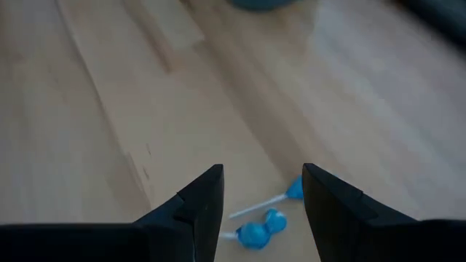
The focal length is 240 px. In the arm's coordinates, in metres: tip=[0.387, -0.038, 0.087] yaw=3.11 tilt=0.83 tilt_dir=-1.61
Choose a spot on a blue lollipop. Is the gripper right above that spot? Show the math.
Blue lollipop: pixel (253, 235)
Where the gripper would land: (247, 207)
Gap right in the picture ≈ 0.003 m
Gap up in the picture ≈ -0.023 m
Picture right, in the arm's axes = (cos(yaw), sin(yaw)) = (cos(3.11), sin(3.11)) = (-1.000, 0.032)
Picture up, in the arm's axes = (-sin(yaw), cos(yaw)) = (-0.032, -1.000)
Move = gap right × picture right + gap up × picture up = 0.003 × (-1.000, 0.032) + (-0.023) × (-0.032, -1.000) = (-0.002, 0.023) m
New position = tip + move = (0.387, -0.038) + (-0.002, 0.023) = (0.385, -0.015) m
Distance to move = √((-0.002)² + 0.023²) = 0.023 m
Lined up (within 0.02 m)? 0.023 ≥ 0.02, so no
